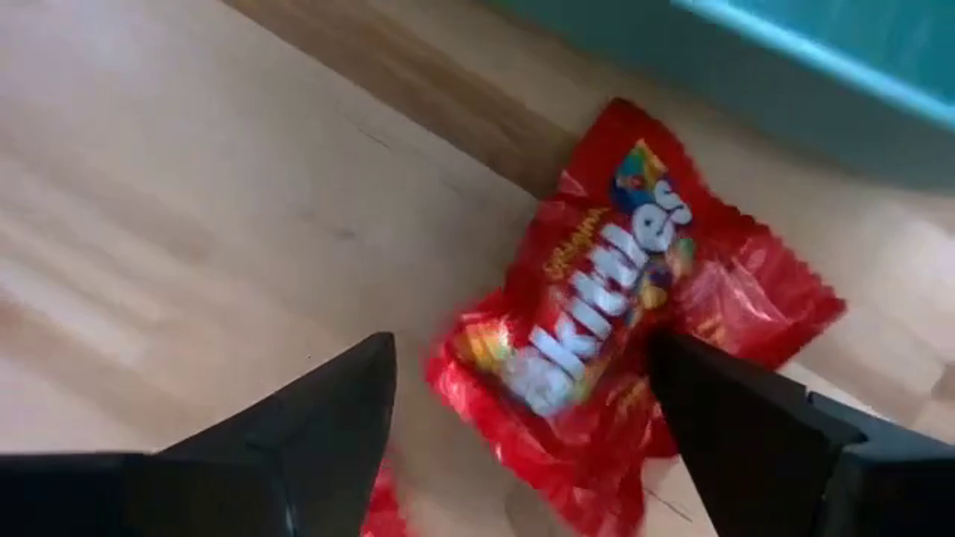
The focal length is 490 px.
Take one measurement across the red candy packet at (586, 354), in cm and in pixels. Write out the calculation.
Actual size ≈ 7.1 cm
Edge pixels: (495, 451), (727, 206)
Size in the image = √((727 - 495)² + (451 - 206)²) = 337 px
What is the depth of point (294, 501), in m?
0.06
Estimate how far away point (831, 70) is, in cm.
6.2
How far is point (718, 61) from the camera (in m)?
0.08
